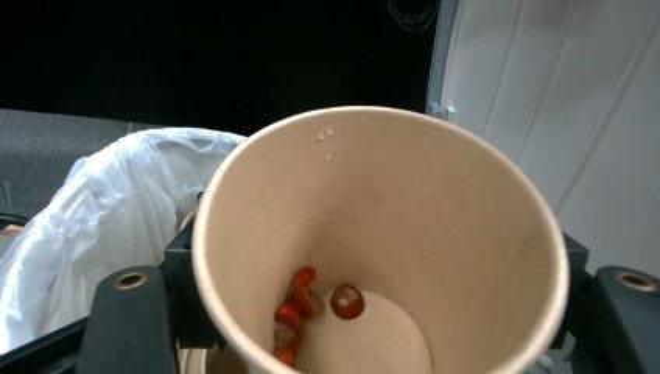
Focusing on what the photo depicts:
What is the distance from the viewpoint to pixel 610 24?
4.13 inches

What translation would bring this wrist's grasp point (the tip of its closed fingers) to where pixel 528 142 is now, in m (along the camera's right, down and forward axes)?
(0.079, -0.028, 0.035)

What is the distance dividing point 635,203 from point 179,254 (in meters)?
0.129

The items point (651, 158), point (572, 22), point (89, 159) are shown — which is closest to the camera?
point (651, 158)

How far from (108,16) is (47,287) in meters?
0.656

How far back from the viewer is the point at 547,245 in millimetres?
70

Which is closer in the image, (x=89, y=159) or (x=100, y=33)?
(x=89, y=159)

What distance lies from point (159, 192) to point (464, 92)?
20.0 centimetres

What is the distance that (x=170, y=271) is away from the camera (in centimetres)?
7.2

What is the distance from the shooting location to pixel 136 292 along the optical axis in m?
0.063

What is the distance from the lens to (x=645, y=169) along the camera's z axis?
0.098 meters

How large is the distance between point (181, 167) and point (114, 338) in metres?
0.190

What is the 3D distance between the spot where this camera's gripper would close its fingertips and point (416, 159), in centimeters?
2.7

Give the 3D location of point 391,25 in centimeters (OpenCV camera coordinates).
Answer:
(10.5, -26.9, 55.9)

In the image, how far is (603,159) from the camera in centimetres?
11.1

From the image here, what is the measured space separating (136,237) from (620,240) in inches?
9.42

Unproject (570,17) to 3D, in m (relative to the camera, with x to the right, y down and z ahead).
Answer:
(0.087, -0.061, 0.120)

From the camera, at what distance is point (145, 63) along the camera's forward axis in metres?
0.652

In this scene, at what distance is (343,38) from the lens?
0.582 metres

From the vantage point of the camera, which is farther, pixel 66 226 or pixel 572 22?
pixel 66 226

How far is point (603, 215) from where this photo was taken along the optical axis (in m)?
0.113

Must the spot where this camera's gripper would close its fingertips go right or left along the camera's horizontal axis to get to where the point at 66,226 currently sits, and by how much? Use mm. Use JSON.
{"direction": "left", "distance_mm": 125}

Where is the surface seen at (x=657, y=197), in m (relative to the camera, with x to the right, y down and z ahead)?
(0.094, 0.003, 0.095)

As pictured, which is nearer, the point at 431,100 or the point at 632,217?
the point at 632,217

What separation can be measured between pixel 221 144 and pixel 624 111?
0.690ft

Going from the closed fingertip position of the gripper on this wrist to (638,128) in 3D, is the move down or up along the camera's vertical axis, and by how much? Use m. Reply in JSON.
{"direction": "up", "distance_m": 0.026}

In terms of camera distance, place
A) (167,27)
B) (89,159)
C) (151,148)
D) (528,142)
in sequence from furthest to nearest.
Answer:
(167,27)
(151,148)
(89,159)
(528,142)
